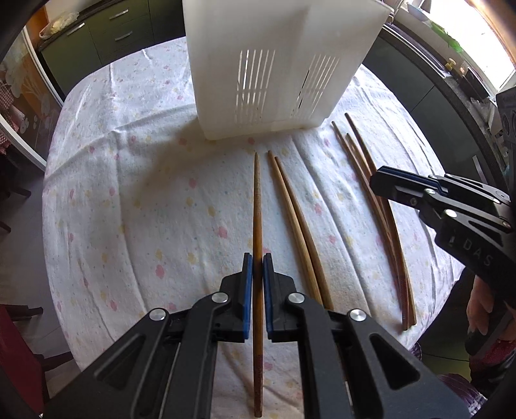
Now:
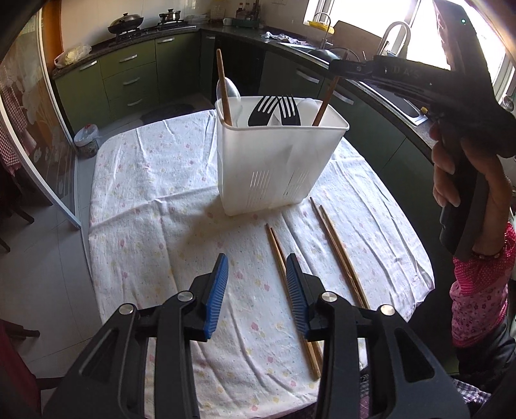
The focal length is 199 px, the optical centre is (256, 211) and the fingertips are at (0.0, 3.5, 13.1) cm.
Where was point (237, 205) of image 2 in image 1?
[222, 121]
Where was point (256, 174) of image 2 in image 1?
[246, 56]
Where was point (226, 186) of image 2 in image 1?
[199, 85]
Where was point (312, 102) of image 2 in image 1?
out of view
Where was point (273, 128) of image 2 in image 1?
out of view
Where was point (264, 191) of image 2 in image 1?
[264, 96]
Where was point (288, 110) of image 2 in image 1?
out of view
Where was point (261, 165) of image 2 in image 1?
[254, 38]
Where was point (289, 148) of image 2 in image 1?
[301, 15]
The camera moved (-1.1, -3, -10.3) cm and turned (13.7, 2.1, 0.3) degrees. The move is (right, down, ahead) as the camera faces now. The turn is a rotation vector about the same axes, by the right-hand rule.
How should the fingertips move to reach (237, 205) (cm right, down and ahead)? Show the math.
Match in image 1: (222, 121)
Lens distortion: too large to triangulate
Estimated depth ≈ 26.8 cm
Right of the camera = (x − centre x) × depth / focal length = (237 − 256) × 26.8 / 199 = -2.6 cm
Down from the camera = (y − centre y) × depth / focal length = (205 − 211) × 26.8 / 199 = -0.8 cm
Offset = (right, down, depth) − fingertips = (-2.6, -0.8, 26.8) − (0.0, 3.5, 13.1) = (-2.6, -4.3, 13.7) cm
Between the fingers? no
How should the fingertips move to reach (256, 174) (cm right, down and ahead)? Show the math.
Match in image 1: (246, 56)
Lens distortion: too large to triangulate
Estimated depth ≈ 22.0 cm
Right of the camera = (x − centre x) × depth / focal length = (256 − 256) × 22.0 / 199 = 0.0 cm
Down from the camera = (y − centre y) × depth / focal length = (174 − 211) × 22.0 / 199 = -4.1 cm
Offset = (right, down, depth) − fingertips = (0.0, -4.1, 22.0) − (0.0, 3.5, 13.1) = (0.0, -7.6, 8.9) cm
Between the fingers? no
